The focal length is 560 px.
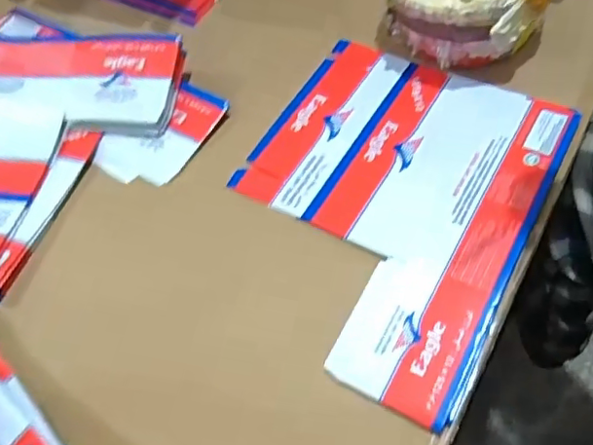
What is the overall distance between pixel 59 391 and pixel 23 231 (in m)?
0.16

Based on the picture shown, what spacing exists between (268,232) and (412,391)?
0.672 feet

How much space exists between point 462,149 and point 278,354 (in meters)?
0.27

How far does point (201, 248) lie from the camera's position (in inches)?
22.59

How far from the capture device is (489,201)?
0.51 m

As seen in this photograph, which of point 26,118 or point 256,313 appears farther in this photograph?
point 26,118

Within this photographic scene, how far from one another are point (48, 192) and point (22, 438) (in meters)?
0.27

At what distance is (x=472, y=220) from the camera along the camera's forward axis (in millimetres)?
504

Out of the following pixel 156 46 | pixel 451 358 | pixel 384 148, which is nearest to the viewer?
pixel 451 358

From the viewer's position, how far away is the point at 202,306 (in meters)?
0.55

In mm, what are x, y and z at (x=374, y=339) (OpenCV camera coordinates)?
(68, 99, 476)

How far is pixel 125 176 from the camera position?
0.62 meters

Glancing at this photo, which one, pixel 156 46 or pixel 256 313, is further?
pixel 156 46

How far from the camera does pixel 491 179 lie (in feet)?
1.71

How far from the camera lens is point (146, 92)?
2.082ft

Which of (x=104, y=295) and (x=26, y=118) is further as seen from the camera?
(x=26, y=118)

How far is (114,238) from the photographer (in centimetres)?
60.4

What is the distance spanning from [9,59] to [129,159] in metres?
0.21

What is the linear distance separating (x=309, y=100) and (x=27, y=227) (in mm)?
306

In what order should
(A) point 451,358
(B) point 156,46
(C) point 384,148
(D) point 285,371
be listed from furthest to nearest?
(B) point 156,46 → (C) point 384,148 → (D) point 285,371 → (A) point 451,358

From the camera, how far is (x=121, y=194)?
2.033ft

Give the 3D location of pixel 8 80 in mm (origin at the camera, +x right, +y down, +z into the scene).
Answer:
(-311, -160, 676)

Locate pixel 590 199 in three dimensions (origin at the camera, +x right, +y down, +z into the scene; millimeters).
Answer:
(322, -24, 563)
